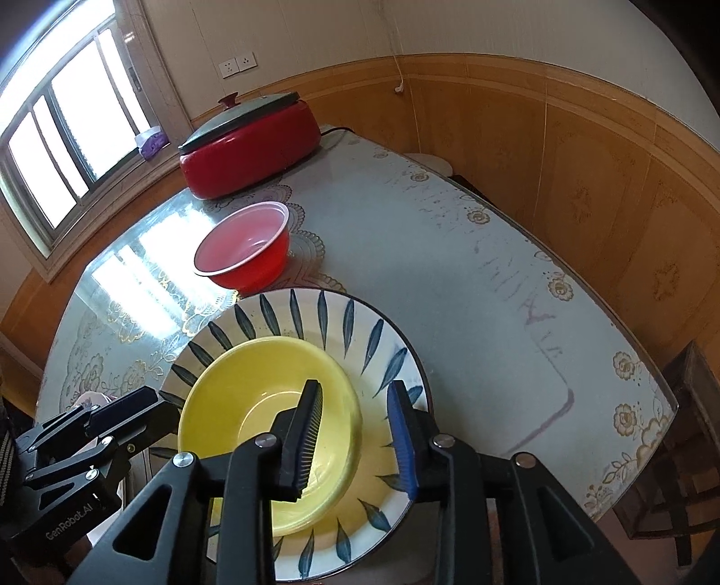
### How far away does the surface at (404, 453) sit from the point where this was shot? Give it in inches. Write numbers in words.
three inches

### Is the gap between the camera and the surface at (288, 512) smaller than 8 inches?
yes

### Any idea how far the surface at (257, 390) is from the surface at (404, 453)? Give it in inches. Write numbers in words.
five inches

